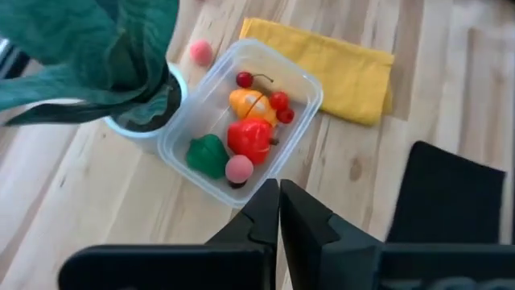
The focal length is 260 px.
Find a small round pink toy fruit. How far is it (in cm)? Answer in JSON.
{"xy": [238, 167], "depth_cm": 30.7}
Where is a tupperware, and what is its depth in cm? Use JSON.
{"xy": [187, 123], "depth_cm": 29.5}
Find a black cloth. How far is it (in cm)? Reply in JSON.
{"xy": [447, 210], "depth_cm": 36.9}
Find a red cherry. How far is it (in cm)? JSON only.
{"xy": [279, 101], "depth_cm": 34.1}
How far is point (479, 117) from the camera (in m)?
0.42
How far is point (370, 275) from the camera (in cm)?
3.9
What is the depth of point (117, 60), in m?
0.20
